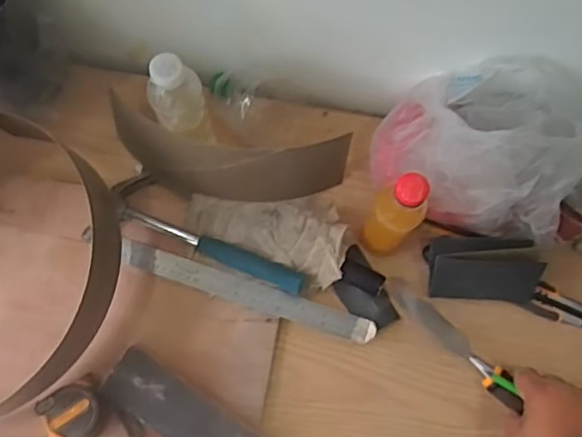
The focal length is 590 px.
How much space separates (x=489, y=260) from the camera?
614mm

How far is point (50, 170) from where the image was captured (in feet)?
2.45

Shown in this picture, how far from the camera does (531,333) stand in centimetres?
67.1

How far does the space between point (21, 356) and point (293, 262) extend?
31.6 centimetres

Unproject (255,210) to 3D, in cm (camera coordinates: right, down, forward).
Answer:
(-4.1, -0.9, 67.9)

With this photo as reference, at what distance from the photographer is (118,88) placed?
2.344ft

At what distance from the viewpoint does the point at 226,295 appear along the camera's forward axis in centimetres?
66.6

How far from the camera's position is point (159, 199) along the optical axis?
69.7 cm

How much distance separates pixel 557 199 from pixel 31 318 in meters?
0.58

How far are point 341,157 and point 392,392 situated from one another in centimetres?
26.6

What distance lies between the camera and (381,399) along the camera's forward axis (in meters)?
0.64

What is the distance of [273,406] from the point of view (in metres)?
0.64

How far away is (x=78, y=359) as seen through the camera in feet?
2.07

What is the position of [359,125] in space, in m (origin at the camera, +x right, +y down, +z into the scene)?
(0.087, -0.119, 0.752)

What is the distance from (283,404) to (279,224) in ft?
0.64

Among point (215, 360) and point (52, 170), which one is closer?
point (215, 360)

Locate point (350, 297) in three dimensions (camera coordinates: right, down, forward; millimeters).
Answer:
(67, 90, 670)

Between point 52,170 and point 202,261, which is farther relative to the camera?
point 52,170

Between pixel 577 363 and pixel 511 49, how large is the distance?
0.35m

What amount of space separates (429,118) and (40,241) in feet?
1.53

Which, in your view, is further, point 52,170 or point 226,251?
point 52,170
